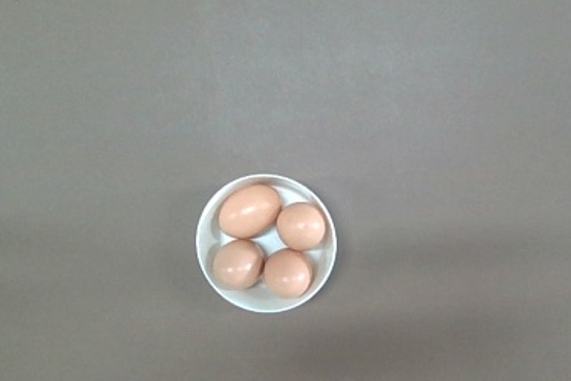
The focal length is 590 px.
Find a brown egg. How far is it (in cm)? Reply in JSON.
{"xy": [247, 213], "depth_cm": 50.7}
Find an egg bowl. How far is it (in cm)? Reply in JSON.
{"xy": [257, 297], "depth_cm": 52.3}
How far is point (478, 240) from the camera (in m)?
0.551
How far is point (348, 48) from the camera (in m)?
0.520
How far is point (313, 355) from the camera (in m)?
0.571
